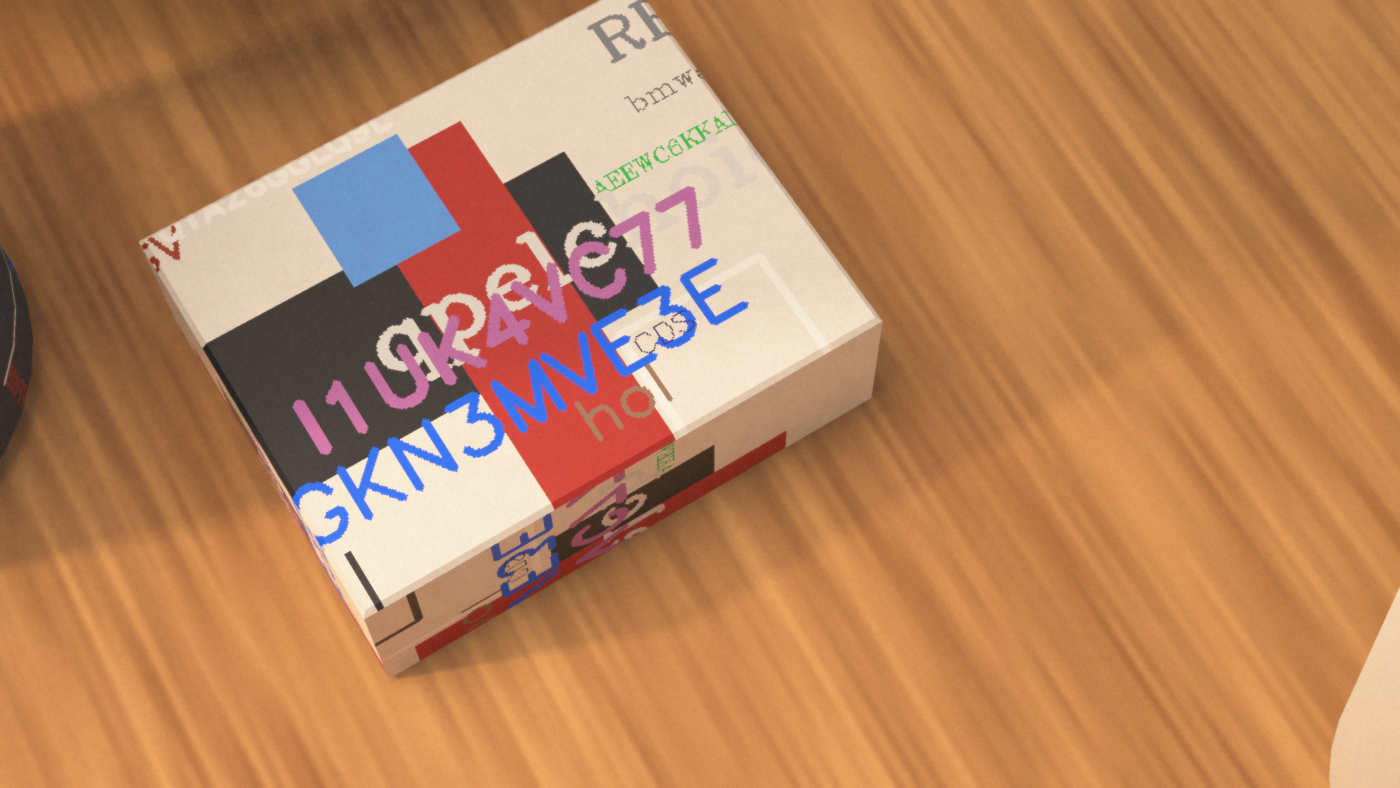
The box at (515, 323): less than 15 centimeters from camera?
1) Yes 2) No
2
Estimate how far from the lens the surface at (1124, 122) is.
1) 3.8 centimeters 2) 17.5 centimeters 3) 8.1 centimeters 4) 37.7 centimeters
4
Please tell me the depth of the surface at (637, 179) as seen from the camera.
1) 58.2 centimeters 2) 34.1 centimeters
2
Give me the range from the camera to the surface at (227, 401).
1) 34.5 centimeters 2) 75.7 centimeters 3) 51.1 centimeters 4) 112.0 centimeters
1
Could you estimate how far the surface at (459, 242) is from the camera?
1) 18.0 centimeters 2) 33.7 centimeters 3) 9.7 centimeters
2
